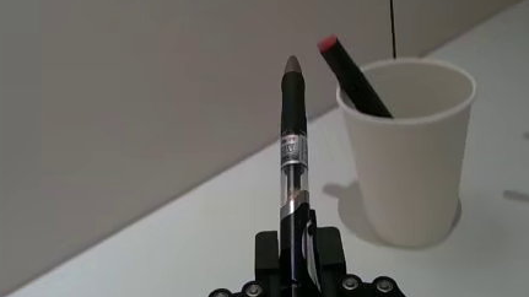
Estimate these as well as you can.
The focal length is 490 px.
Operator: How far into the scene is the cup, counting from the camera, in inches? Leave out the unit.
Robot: 11.4
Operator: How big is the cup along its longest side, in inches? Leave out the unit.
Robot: 5.1
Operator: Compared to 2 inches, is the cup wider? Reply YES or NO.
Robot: YES
